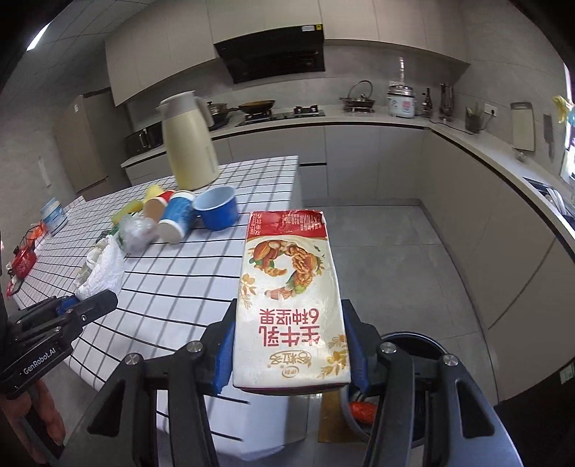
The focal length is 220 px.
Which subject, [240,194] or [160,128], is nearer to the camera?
[240,194]

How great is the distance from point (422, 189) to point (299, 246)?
1.918m

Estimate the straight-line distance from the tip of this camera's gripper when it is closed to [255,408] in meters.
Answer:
0.122

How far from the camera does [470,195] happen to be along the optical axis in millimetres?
925

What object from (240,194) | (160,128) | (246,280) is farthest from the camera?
(160,128)

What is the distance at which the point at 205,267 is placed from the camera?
293 mm

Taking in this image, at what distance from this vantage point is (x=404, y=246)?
141.9 cm

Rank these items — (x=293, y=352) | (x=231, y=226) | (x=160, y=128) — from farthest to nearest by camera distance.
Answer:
(x=160, y=128), (x=231, y=226), (x=293, y=352)

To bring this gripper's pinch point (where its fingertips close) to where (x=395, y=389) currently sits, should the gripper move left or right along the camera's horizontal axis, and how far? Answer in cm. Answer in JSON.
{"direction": "right", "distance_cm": 3.1}

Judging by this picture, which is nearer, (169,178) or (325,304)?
(325,304)

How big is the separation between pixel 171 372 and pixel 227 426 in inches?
5.48

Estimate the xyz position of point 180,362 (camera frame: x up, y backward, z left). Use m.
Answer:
(-0.040, -0.062, 0.038)

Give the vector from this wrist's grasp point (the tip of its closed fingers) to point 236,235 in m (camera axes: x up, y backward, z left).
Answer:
(0.055, -0.211, 0.084)

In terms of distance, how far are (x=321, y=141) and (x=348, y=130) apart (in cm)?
22.4

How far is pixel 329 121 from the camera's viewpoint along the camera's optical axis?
139.4cm

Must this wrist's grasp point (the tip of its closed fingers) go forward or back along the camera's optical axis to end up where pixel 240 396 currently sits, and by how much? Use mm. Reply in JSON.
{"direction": "forward", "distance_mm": 31}

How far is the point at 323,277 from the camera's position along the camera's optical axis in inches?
3.87

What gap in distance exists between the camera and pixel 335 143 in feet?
4.873

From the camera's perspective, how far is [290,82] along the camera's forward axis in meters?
1.602

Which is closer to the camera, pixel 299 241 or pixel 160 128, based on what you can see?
pixel 299 241

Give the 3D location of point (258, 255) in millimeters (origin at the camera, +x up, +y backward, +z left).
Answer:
(-4, -106, 15)

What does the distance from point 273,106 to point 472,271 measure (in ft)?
6.867

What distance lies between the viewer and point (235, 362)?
7.5 cm

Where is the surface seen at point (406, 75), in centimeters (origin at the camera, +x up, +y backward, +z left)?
(159.1, -135.3, -108.3)

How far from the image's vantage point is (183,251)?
329 mm
